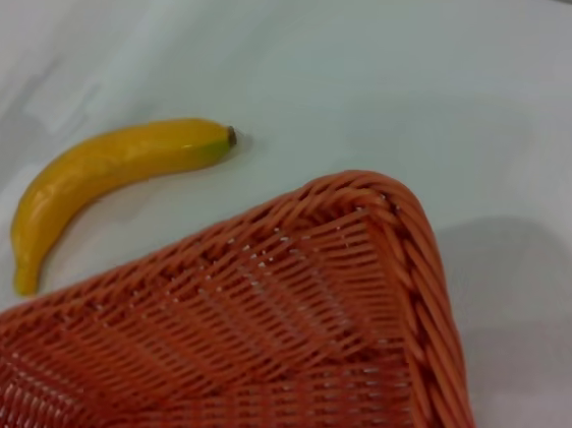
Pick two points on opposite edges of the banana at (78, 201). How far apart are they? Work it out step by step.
True size: about 15.8 cm
Endpoints: (12, 249), (195, 119)
Size in pixels = sqrt((195 - 12)^2 + (249 - 119)^2) = 224 px
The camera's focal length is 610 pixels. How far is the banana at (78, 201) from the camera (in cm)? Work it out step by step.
Distance from the camera = focal length * true size / size in pixels = 610 * 15.8 / 224 = 43.0 cm
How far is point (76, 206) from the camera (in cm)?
44.3
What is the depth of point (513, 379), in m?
0.287
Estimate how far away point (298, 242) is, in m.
0.274
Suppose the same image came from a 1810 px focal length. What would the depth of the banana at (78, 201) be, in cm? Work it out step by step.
Distance from the camera = focal length * true size / size in pixels = 1810 * 15.8 / 224 = 127.7 cm
